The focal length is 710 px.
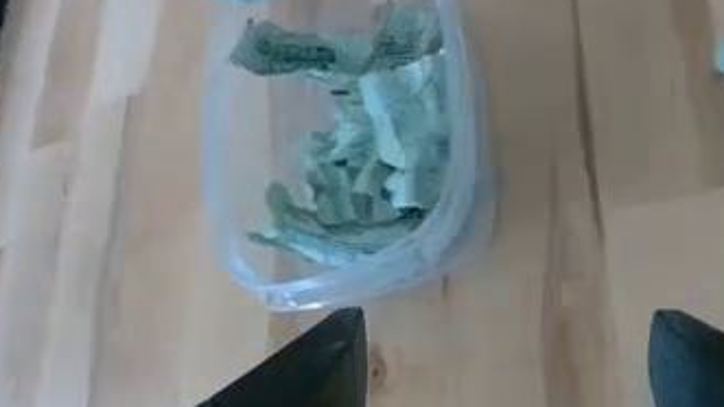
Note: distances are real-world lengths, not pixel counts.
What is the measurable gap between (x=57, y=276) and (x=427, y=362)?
0.659 ft

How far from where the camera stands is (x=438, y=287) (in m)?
0.24

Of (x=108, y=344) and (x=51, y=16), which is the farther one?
(x=51, y=16)

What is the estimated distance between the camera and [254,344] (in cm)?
27.3

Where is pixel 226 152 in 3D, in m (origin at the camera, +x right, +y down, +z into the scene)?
(-0.058, -0.022, 0.318)

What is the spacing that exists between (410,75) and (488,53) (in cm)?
5.3

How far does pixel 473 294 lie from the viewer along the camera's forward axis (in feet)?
0.76

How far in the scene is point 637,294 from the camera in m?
0.20

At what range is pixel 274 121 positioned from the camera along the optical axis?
308mm

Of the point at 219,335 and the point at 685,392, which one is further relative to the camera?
the point at 219,335

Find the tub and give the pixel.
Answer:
(353, 123)

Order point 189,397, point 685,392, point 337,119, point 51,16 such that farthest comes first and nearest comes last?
point 51,16, point 189,397, point 337,119, point 685,392

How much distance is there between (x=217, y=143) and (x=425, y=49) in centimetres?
12.5

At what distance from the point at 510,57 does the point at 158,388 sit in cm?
18.8

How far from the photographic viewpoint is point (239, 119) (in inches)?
12.64

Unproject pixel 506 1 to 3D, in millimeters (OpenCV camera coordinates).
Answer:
(55, -77, 266)

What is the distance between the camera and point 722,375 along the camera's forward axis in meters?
0.08

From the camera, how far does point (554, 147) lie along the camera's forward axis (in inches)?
9.21
